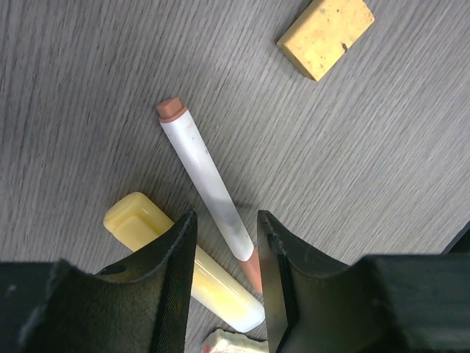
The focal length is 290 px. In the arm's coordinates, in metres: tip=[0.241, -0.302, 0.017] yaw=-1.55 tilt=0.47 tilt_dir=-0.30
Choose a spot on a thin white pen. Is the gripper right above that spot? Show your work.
Thin white pen: pixel (203, 176)
Spot straight below the gripper: (229, 213)
Offset right in the image ≈ -0.012 m
Offset up in the image ≈ 0.024 m
Image right, in the arm's axes = (cos(yaw), sin(yaw)) = (cos(-1.55), sin(-1.55)) = (0.021, -1.000)
Image up, in the arm's axes = (-sin(yaw), cos(yaw)) = (1.000, 0.021)
Move = offset right × image right + offset up × image up = -0.012 × (0.021, -1.000) + 0.024 × (1.000, 0.021) = (0.024, 0.013) m
Goal = tip + move = (0.241, -0.302) + (0.024, 0.013) = (0.265, -0.289) m
Length of the move = √(0.024² + 0.013²) = 0.027 m
Lined up (within 0.02 m)? 0.027 ≥ 0.02, so no
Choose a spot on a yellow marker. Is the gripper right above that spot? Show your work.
Yellow marker: pixel (213, 284)
Spot straight below the gripper: (229, 213)
Offset right in the image ≈ -0.010 m
Offset up in the image ≈ -0.037 m
Image right, in the arm's axes = (cos(yaw), sin(yaw)) = (cos(-1.55), sin(-1.55)) = (0.021, -1.000)
Image up, in the arm's axes = (-sin(yaw), cos(yaw)) = (1.000, 0.021)
Move = offset right × image right + offset up × image up = -0.010 × (0.021, -1.000) + (-0.037) × (1.000, 0.021) = (-0.037, 0.009) m
Goal = tip + move = (0.241, -0.302) + (-0.037, 0.009) = (0.204, -0.293) m
Length of the move = √((-0.037)² + 0.009²) = 0.038 m
Lined up (within 0.02 m)? 0.038 ≥ 0.02, so no
